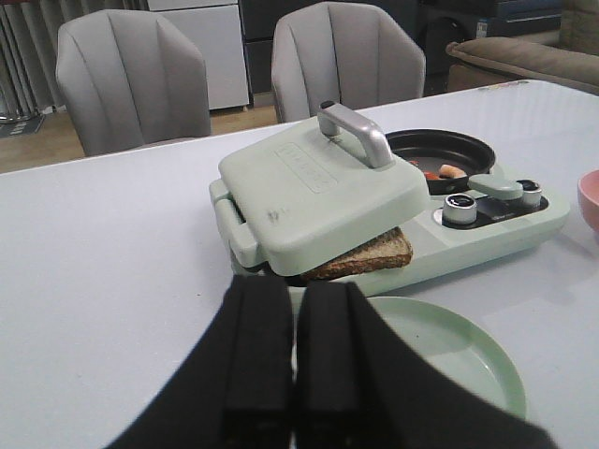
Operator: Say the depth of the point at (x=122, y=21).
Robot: 156.7 centimetres.
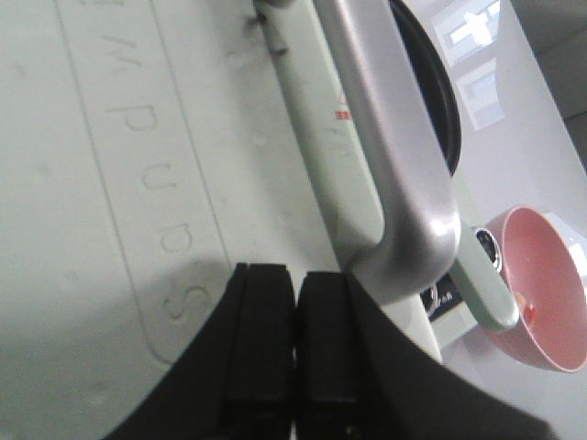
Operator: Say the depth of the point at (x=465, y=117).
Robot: 47.8 centimetres.
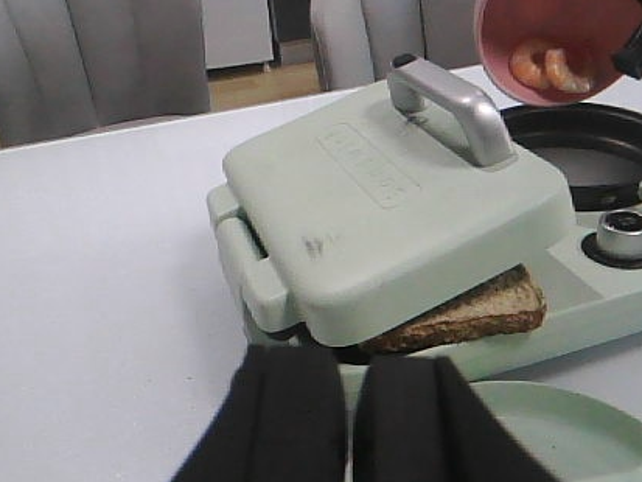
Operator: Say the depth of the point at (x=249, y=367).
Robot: 11.0 centimetres.
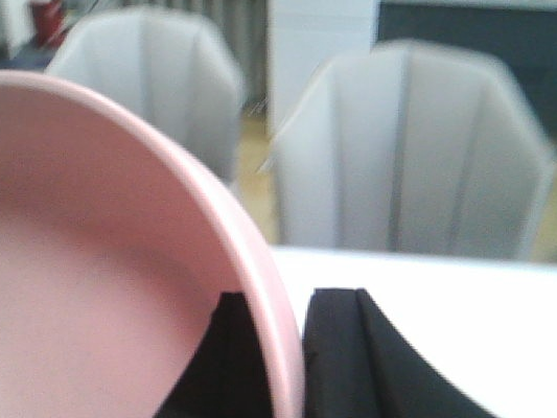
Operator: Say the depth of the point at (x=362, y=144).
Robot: 99.4 centimetres.
